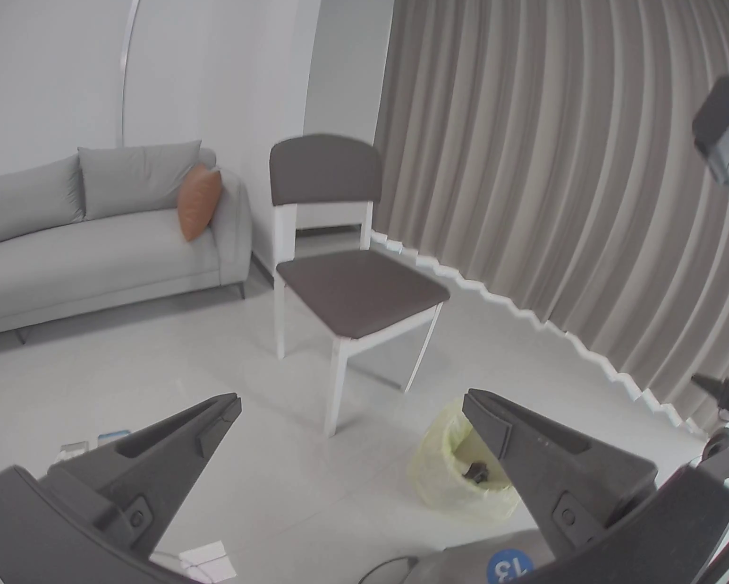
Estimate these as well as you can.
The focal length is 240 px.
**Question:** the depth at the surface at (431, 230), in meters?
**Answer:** 1.914 m

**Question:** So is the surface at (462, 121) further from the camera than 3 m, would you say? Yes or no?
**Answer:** No

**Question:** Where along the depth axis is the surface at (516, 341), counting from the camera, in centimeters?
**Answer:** 120.8 cm

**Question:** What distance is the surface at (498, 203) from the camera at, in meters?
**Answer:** 1.436 m

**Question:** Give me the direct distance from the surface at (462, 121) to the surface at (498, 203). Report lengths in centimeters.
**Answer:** 68.6 cm

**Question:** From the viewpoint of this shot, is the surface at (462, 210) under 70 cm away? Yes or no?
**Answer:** No

